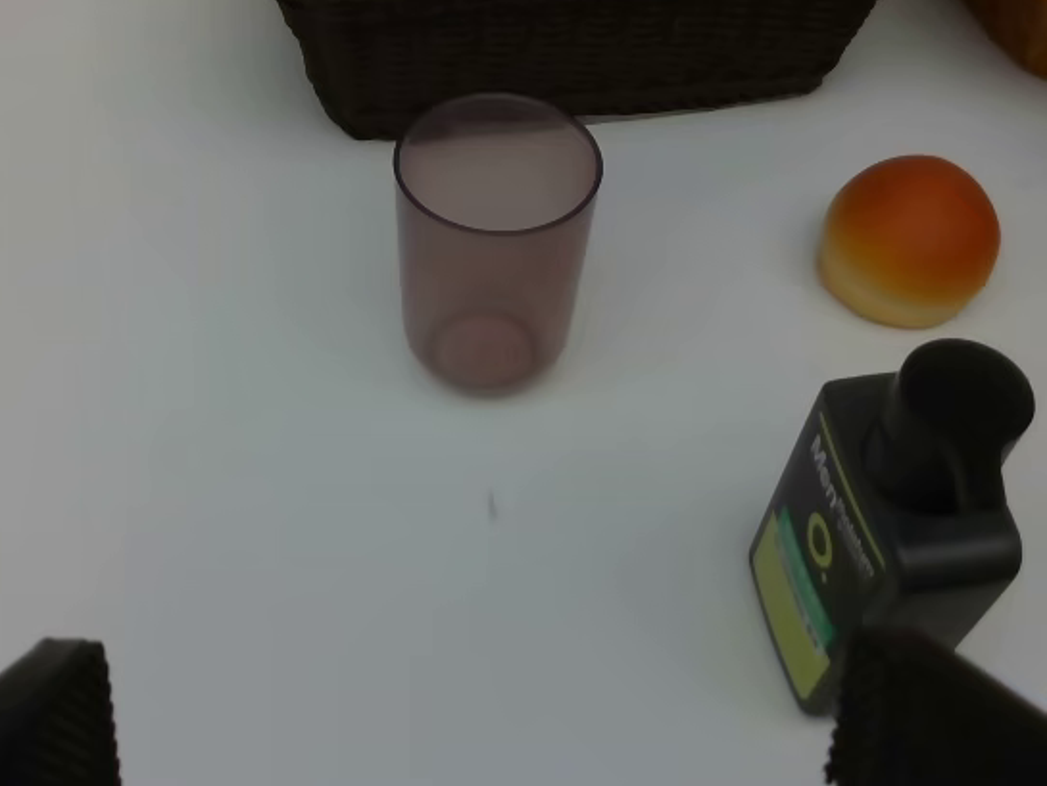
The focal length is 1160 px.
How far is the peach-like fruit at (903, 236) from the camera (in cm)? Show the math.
Actual span ≈ 6.4 cm
Edge pixels: (849, 182), (970, 303)
Span in the image = √((970 - 849)² + (303 - 182)²) = 171 px
Depth = focal length × actual span / span in the image = 1160 × 6.4 / 171 = 43.4 cm
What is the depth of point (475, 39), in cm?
47.4
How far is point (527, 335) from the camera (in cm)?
40.1
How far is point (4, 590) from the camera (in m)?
0.380
